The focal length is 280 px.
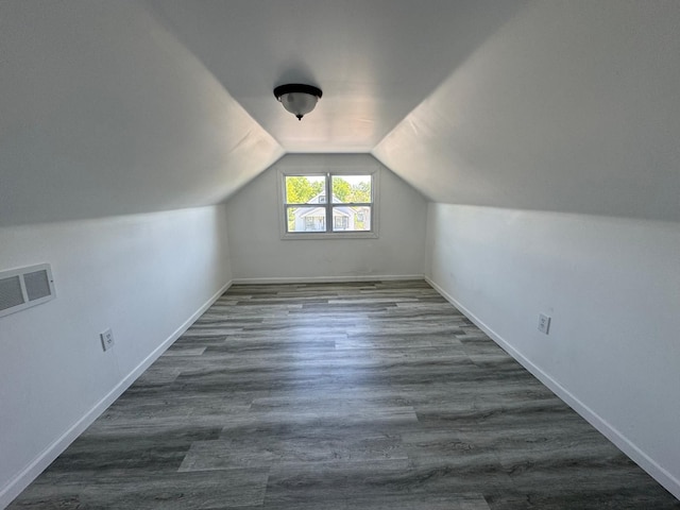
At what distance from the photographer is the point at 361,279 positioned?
4.50 m

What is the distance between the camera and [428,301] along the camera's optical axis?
142 inches

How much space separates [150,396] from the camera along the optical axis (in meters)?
1.91

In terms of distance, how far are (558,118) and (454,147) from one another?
879 mm

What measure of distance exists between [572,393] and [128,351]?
3.00m

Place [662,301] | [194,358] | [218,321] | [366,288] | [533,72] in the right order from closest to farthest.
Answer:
[533,72]
[662,301]
[194,358]
[218,321]
[366,288]

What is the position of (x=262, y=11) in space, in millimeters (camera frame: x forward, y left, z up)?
(976, 268, 847)

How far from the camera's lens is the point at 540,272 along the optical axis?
2041mm

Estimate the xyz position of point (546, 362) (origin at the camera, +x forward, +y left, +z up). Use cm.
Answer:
(198, -146, -76)

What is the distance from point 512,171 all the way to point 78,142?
7.35 ft

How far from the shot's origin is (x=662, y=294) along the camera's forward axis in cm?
129

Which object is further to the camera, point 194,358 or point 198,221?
point 198,221

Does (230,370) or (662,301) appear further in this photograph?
(230,370)

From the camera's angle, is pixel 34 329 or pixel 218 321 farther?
pixel 218 321

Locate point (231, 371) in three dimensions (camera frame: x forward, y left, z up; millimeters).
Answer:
(2178, 845, -902)

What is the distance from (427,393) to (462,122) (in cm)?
174

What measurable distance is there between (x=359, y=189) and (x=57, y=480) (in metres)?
4.01

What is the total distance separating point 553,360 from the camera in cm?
193

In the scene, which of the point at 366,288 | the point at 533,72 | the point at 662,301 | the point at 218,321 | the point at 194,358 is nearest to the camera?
the point at 533,72

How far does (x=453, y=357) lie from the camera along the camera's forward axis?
2326mm

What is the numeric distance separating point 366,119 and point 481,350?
2175 mm

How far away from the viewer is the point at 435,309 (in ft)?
10.9

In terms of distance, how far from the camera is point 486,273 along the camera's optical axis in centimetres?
279
